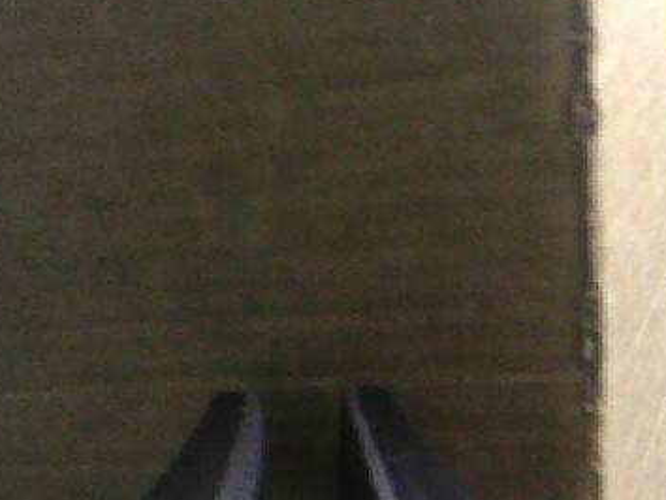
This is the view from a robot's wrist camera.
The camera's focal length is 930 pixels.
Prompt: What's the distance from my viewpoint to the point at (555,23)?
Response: 104 mm

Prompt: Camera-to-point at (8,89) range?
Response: 124 mm

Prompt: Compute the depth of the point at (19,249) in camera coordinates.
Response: 131 mm

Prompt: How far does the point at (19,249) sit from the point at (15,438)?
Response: 31 mm

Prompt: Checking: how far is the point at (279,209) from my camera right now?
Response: 119 mm

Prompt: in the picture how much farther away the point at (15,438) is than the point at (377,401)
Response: 29 mm

